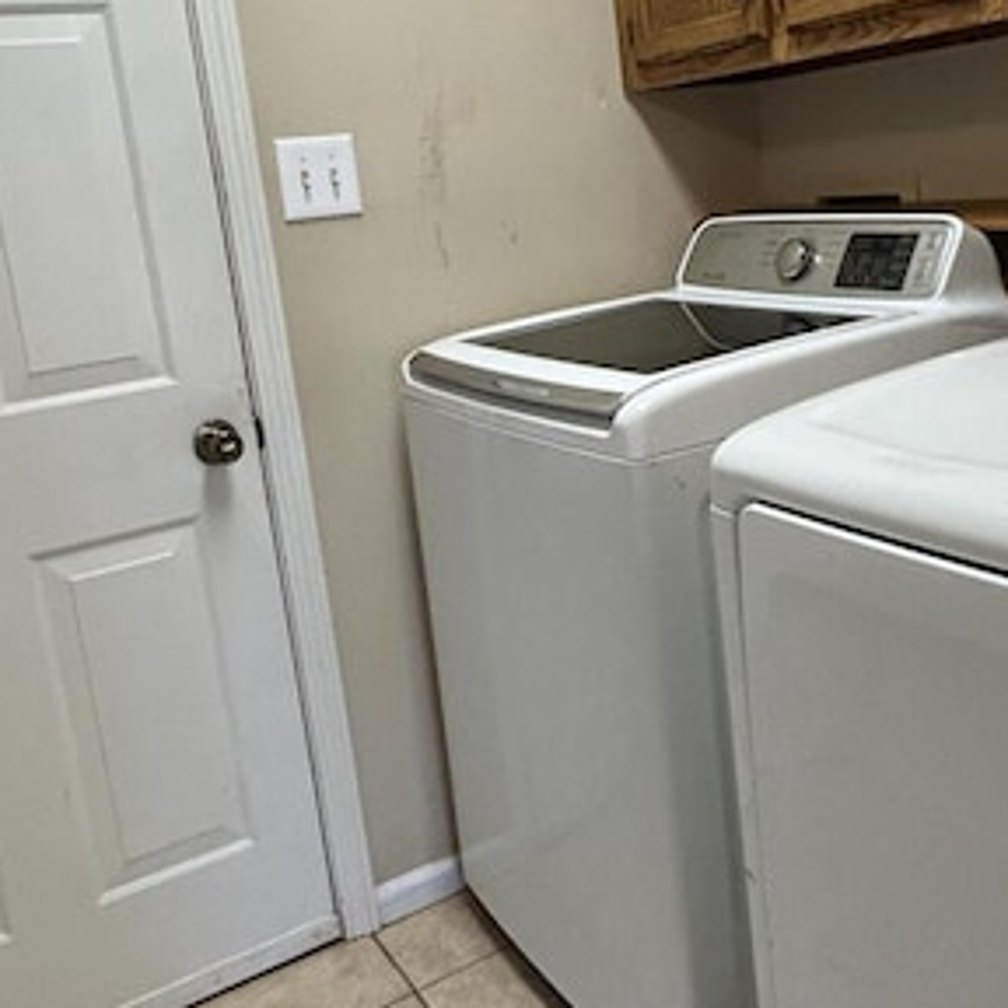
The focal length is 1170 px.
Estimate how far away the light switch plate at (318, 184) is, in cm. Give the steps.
Edge pixels: (318, 134), (318, 223)
Actual size ≈ 13.9 cm
Apparent size = 223 − 134 = 89 px
Depth = focal length × actual size / apparent size = 1170 × 13.9 / 89 = 182.7 cm
